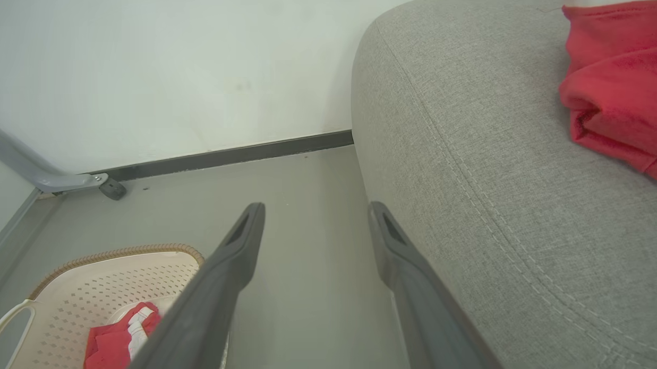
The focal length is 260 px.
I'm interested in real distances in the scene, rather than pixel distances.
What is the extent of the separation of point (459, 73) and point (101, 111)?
0.72 meters

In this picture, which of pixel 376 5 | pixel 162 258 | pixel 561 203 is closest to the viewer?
pixel 561 203

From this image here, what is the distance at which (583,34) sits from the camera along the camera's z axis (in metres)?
0.16

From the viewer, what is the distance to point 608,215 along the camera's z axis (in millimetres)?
126

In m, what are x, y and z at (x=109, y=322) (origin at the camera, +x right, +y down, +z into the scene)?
(-0.407, 0.255, 0.433)

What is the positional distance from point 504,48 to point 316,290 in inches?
16.89

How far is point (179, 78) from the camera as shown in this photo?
53.5 centimetres

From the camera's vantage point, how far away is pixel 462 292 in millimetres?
156

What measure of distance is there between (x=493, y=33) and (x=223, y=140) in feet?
1.93

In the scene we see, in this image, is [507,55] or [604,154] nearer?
[604,154]

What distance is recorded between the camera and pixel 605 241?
0.398 feet

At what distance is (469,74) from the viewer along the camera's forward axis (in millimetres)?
226

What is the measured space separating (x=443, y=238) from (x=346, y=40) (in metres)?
0.46

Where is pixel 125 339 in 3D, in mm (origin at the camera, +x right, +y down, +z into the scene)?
(-333, 252, 380)

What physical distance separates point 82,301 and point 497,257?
602 millimetres

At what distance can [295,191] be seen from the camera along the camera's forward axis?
0.61 meters

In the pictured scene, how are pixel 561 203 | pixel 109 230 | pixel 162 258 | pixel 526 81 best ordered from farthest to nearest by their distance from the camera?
pixel 109 230, pixel 162 258, pixel 526 81, pixel 561 203

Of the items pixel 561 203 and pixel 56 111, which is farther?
pixel 56 111

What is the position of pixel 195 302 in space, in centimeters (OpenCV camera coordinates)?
(-3.4, 3.1, 6.3)

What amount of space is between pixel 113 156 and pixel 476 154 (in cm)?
82.6

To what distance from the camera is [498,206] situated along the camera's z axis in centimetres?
15.5

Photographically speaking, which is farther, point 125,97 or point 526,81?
point 125,97

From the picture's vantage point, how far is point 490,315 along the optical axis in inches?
5.49
